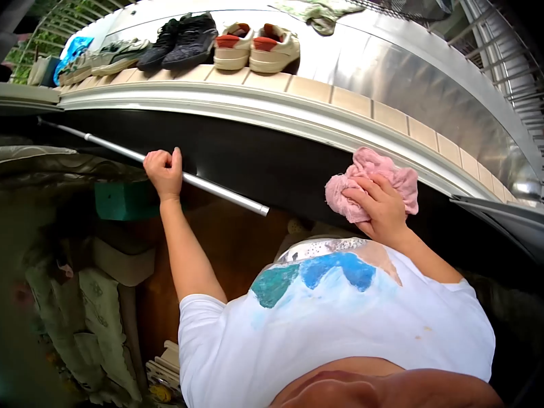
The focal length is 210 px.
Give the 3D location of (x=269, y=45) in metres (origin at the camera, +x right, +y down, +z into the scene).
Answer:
(0.003, -0.376, 0.391)

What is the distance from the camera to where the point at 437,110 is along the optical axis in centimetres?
101.9

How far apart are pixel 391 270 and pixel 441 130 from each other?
166.2cm

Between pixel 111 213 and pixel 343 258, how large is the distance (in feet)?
3.524

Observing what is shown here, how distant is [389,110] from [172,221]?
0.568 metres

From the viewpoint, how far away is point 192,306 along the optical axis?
0.960 feet

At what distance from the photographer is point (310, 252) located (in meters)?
0.373

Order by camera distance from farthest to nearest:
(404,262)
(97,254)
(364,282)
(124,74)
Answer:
(97,254) > (124,74) > (404,262) > (364,282)

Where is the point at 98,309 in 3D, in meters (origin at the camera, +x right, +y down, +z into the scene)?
(-1.496, 0.921, 1.172)

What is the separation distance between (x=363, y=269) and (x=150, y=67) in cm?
76.3

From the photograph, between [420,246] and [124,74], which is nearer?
[420,246]

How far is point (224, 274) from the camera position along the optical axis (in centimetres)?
132.3

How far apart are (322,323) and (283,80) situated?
0.498 m

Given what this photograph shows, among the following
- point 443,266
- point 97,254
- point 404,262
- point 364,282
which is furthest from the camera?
point 97,254

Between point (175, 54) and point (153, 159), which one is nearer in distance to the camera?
point (153, 159)

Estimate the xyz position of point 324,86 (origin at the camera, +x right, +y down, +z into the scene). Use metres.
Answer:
(0.134, -0.288, 0.446)

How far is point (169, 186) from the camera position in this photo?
1.223ft

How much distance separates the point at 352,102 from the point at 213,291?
1.660 feet

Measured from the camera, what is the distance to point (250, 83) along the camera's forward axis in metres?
0.442

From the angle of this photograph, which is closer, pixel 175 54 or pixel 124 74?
pixel 175 54

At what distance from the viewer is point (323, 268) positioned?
0.898 feet

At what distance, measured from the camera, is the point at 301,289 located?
0.828 feet

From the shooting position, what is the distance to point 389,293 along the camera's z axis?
7.98 inches
